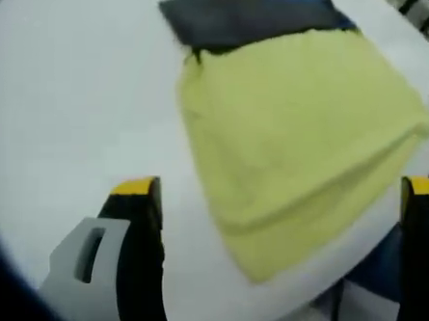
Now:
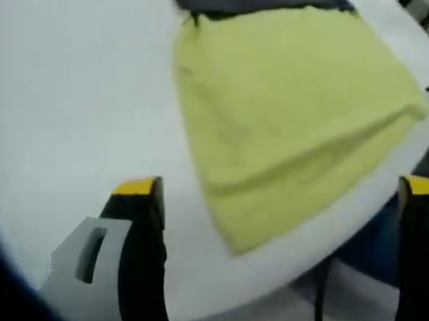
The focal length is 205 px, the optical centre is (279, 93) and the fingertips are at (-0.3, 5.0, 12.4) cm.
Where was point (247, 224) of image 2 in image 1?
[262, 258]
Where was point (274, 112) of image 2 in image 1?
[282, 150]
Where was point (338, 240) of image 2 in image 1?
[349, 264]
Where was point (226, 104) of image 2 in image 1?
[235, 146]
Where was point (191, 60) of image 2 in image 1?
[196, 102]
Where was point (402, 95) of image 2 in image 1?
[407, 116]
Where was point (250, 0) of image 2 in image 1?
[251, 29]
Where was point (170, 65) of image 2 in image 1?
[175, 107]
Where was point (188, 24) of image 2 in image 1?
[190, 62]
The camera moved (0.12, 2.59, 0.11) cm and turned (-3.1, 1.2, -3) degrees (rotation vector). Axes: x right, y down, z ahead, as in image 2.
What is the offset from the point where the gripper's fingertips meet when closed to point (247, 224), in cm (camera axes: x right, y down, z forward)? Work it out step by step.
In image 1: (262, 258)
Lens distortion: too large to triangulate
Depth ≈ 13.2 cm
Right of the camera ≈ -2.4 cm
Down from the camera ≈ 10.0 cm
From the fingertips = (right, down, depth) - fingertips = (-2.4, 10.0, 13.2) - (-0.3, 5.0, 12.4) = (-2.1, 5.0, 0.8) cm
Between the fingers? no
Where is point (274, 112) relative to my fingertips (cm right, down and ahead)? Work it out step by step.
In image 1: (282, 150)
Lens distortion: too large to triangulate
Depth ≈ 19.3 cm
Right of the camera = (x - centre x) × depth / focal length = (274 - 279) × 19.3 / 205 = -0.5 cm
Down from the camera = (y - centre y) × depth / focal length = (112 - 93) × 19.3 / 205 = 1.8 cm
From the fingertips = (right, down, depth) - fingertips = (-0.5, 1.8, 19.3) - (-0.3, 5.0, 12.4) = (-0.2, -3.2, 6.9) cm
Between the fingers? no
